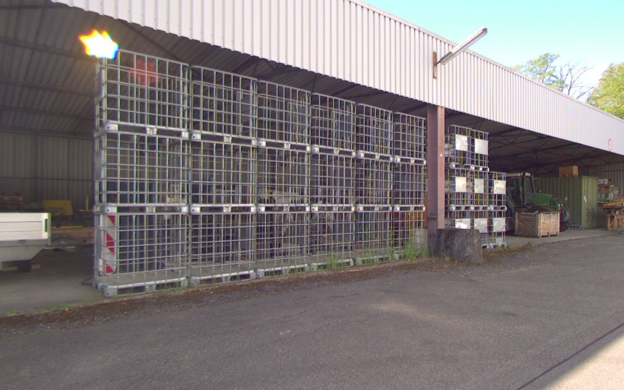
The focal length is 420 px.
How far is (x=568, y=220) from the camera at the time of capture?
66.3 ft

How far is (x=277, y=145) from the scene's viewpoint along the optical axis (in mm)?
8274

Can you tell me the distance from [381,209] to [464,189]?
2889mm

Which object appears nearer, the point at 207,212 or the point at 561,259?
the point at 207,212

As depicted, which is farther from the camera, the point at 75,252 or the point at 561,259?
the point at 75,252

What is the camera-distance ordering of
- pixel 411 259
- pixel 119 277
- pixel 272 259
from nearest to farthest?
1. pixel 119 277
2. pixel 272 259
3. pixel 411 259

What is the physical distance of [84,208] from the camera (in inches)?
740

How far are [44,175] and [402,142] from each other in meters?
15.1

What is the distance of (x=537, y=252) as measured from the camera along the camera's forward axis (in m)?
11.7

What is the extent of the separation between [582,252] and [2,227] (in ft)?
44.4

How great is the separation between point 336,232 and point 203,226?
2628 mm

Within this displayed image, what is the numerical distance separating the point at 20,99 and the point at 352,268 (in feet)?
41.6

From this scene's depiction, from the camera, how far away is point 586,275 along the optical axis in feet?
26.3

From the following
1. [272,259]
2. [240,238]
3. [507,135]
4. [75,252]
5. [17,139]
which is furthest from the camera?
[507,135]

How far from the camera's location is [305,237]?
8.35 meters

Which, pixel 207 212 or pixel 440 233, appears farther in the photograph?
pixel 440 233

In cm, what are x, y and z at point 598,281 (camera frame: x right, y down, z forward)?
(529, 153, 742)

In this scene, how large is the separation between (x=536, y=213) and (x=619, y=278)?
9.43 metres

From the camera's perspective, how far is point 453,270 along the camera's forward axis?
8611mm

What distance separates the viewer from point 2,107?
14.7 metres

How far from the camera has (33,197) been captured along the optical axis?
17672 mm

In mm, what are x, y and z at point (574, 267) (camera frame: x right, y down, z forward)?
(5807, 1555, 8932)

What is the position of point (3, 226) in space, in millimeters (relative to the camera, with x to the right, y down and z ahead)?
(-4702, 467, 6670)
